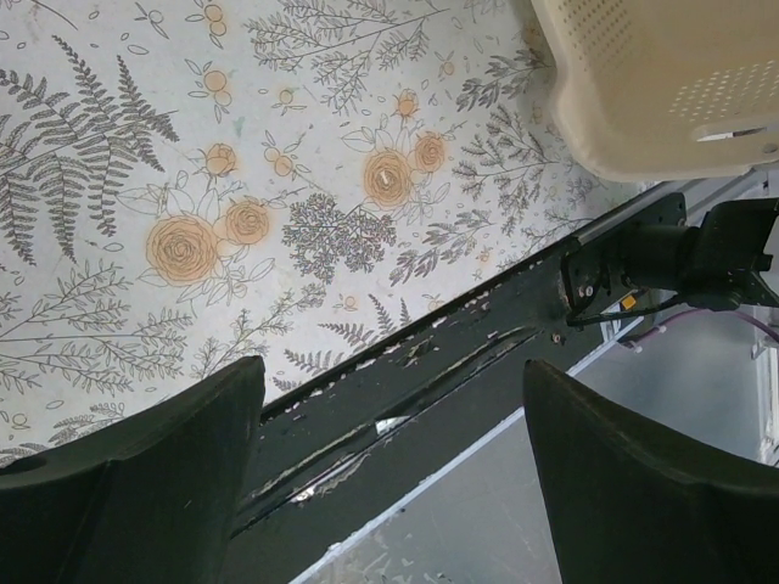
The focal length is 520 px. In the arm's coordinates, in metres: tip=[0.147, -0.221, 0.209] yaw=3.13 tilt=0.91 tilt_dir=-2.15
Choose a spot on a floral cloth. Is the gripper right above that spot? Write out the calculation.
Floral cloth: at (207, 181)
Where the gripper would land: (208, 289)
Gap right in the picture: about 0.002 m
Gap up in the picture: about 0.063 m
Picture right, in the arm's axes = (cos(yaw), sin(yaw)) = (cos(3.13), sin(3.13)) = (-1.000, 0.012)
Picture up, in the arm's axes = (-sin(yaw), cos(yaw)) = (-0.012, -1.000)
Move = gap right * picture right + gap up * picture up = 0.002 * (-1.000, 0.012) + 0.063 * (-0.012, -1.000) = (-0.003, -0.063) m
Goal = tip + move = (0.147, -0.221) + (-0.003, -0.063) = (0.144, -0.284) m
Distance to move = sqrt((-0.003)^2 + (-0.063)^2) = 0.063 m
Lined up (within 0.02 m)? 0.063 >= 0.02, so no
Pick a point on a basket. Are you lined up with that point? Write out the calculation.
Basket: at (701, 82)
Where the gripper would land: (208, 289)
Gap right in the picture: about 0.394 m
Gap up in the picture: about 0.160 m
Picture right, in the arm's axes = (cos(yaw), sin(yaw)) = (cos(3.13), sin(3.13)) = (-1.000, 0.012)
Picture up, in the arm's axes = (-sin(yaw), cos(yaw)) = (-0.012, -1.000)
Move = gap right * picture right + gap up * picture up = 0.394 * (-1.000, 0.012) + 0.160 * (-0.012, -1.000) = (-0.396, -0.155) m
Goal = tip + move = (0.147, -0.221) + (-0.396, -0.155) = (-0.249, -0.376) m
Distance to move = sqrt((-0.396)^2 + (-0.155)^2) = 0.425 m
Lined up (within 0.02 m)? 0.425 >= 0.02, so no
